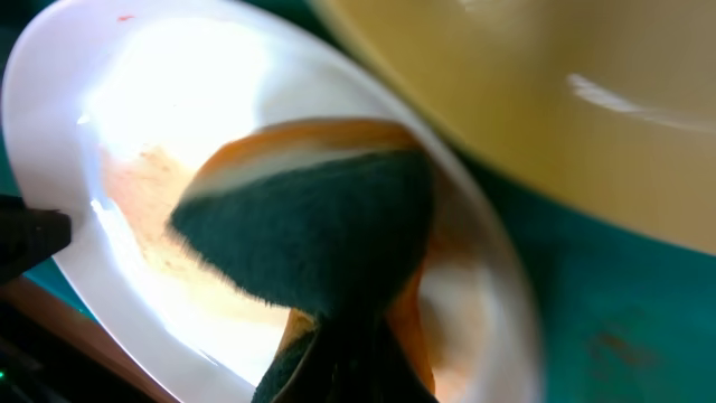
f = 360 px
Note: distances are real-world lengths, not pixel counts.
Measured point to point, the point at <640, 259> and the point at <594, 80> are 42 mm apart.
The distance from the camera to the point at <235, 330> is 156 mm.
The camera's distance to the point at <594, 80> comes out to 69 mm.
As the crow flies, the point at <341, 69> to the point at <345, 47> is 5 mm.
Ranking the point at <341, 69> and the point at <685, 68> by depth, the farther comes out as the point at <341, 69>.
